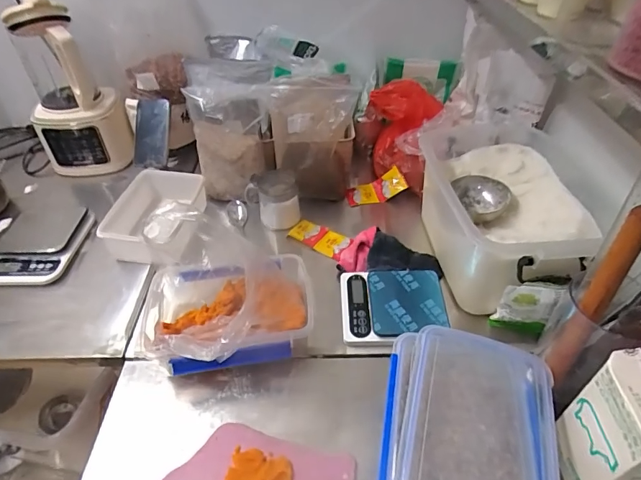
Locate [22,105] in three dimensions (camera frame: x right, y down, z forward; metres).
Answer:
(-0.812, -0.366, 1.121)

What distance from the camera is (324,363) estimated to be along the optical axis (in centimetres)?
66.1

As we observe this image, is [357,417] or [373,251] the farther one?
[373,251]

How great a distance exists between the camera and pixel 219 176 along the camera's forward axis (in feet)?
2.950

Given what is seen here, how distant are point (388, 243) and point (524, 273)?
259mm

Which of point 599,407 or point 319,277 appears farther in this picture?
point 319,277

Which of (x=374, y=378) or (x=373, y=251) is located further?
(x=373, y=251)

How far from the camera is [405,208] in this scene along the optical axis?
3.092ft

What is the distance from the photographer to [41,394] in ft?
4.038

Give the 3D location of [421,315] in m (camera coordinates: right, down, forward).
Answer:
(0.164, 0.123, 0.668)

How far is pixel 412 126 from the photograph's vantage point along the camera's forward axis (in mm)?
958

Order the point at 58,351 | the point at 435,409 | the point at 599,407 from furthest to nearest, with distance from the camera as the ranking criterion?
the point at 58,351, the point at 435,409, the point at 599,407

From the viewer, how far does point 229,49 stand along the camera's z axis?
1042 millimetres

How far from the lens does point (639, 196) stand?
0.468 metres

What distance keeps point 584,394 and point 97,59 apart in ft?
3.890

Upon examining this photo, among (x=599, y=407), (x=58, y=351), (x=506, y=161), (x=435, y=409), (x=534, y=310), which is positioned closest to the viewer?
(x=599, y=407)

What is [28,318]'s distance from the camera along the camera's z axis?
714mm

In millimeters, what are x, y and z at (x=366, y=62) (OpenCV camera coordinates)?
(124, -475, 1101)

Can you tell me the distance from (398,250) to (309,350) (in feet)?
0.864

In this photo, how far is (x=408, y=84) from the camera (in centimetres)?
91.4

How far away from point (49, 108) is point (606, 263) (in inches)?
44.42

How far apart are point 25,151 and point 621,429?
1.405 meters

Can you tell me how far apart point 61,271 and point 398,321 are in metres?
0.634
